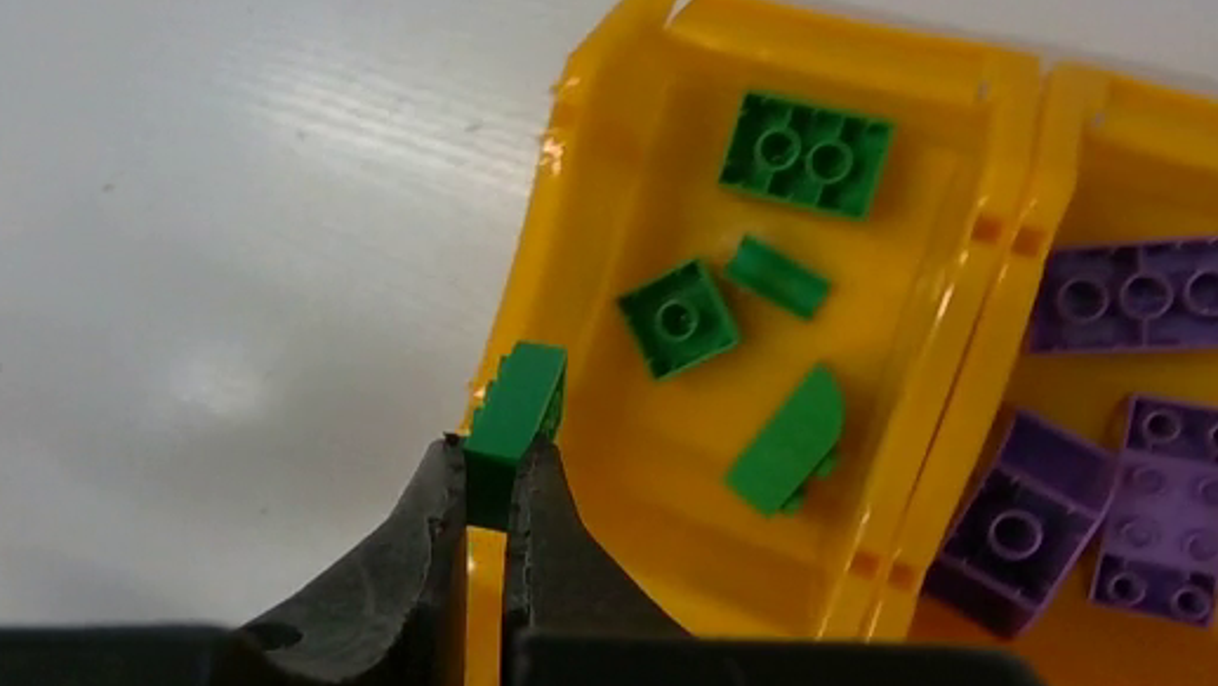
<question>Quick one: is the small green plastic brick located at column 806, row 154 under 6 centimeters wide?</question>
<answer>yes</answer>
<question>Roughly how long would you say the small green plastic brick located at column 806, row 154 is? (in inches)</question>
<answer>about 1.8 inches</answer>
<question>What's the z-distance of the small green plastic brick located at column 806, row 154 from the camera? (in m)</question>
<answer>about 0.290 meters</answer>
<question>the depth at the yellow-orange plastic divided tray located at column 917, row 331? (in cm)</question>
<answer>about 24.8 centimeters</answer>
